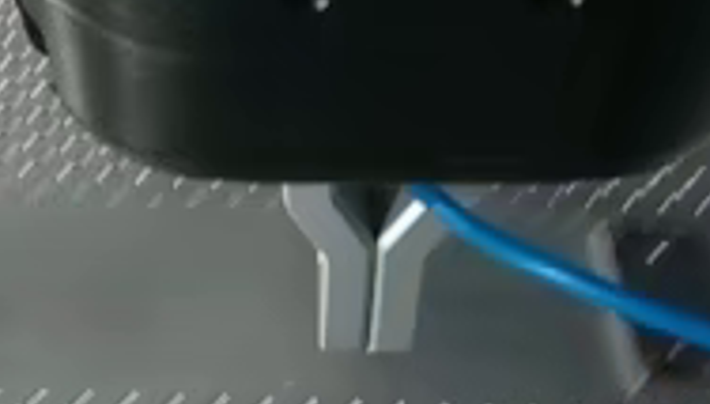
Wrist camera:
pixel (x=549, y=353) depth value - 55.0 cm
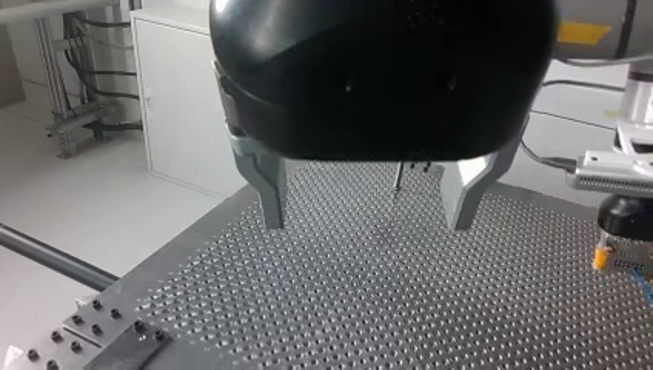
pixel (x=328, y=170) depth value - 96.3 cm
